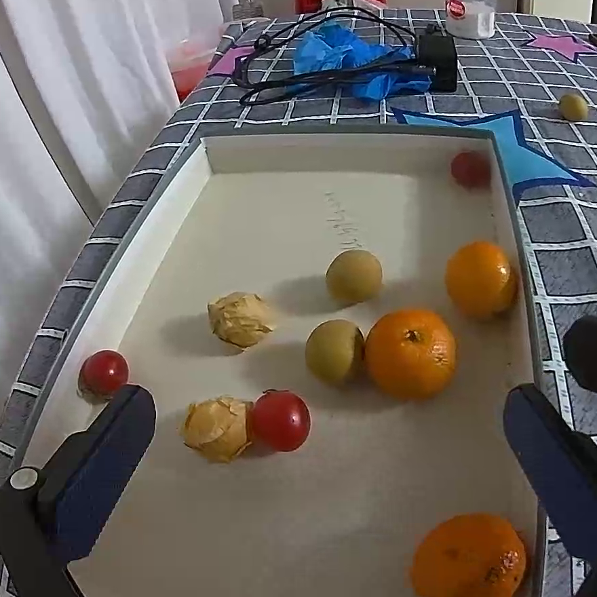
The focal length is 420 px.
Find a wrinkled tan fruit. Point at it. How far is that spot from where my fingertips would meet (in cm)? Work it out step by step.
Where the fingertips would meet: pixel (326, 378), depth ~ 13.1 cm
Wrinkled tan fruit: pixel (336, 344), depth ~ 16.8 cm
Forward = object depth - fingertip depth = 16.8 - 13.1 = 3.7 cm
Right of the fingertips ~ 0.4 cm
Down from the fingertips ~ -0.5 cm
Total distance = sqrt(forward**2 + right**2 + down**2) = sqrt(3.7**2 + 0.4**2 + (-0.5)**2) = 3.8 cm
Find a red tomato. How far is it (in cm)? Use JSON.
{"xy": [279, 420], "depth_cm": 15.2}
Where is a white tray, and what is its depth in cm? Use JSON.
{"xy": [254, 561], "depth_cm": 13.2}
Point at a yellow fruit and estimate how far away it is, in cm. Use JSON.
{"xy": [574, 105], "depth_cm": 29.9}
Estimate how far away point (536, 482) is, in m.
0.078
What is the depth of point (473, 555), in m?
0.102
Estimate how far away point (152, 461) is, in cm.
16.3
